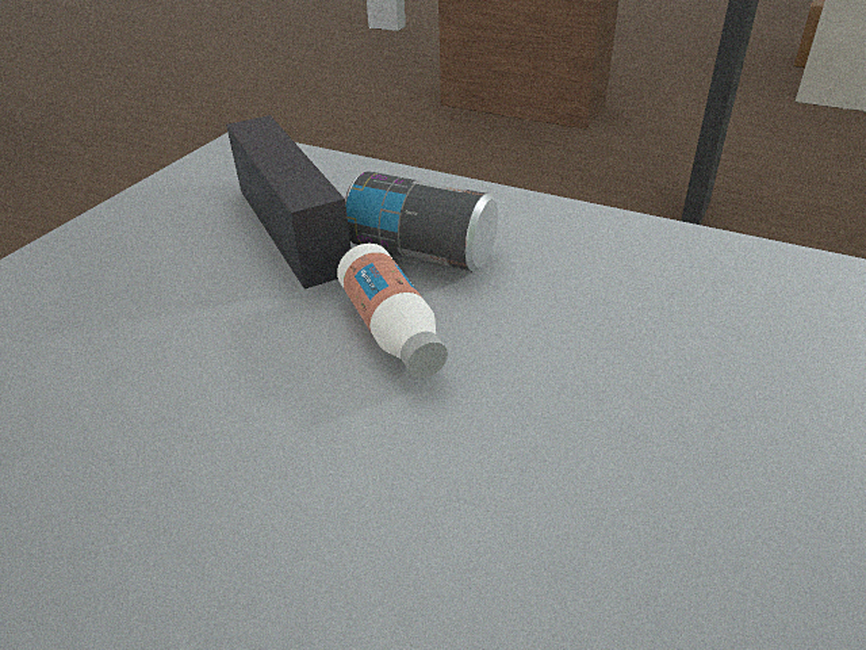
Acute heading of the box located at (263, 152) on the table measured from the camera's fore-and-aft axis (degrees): 26
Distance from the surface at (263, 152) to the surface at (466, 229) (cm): 20.9
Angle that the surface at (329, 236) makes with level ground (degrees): 90
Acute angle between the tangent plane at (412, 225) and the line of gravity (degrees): 23
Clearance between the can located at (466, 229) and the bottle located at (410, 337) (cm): 2.2
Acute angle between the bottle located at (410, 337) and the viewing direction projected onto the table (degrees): 23
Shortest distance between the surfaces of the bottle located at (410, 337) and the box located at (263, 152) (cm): 2.7
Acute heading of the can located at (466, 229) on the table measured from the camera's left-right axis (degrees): 25
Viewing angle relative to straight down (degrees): 52
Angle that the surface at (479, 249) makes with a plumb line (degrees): 0
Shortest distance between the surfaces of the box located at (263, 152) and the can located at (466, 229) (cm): 0.5
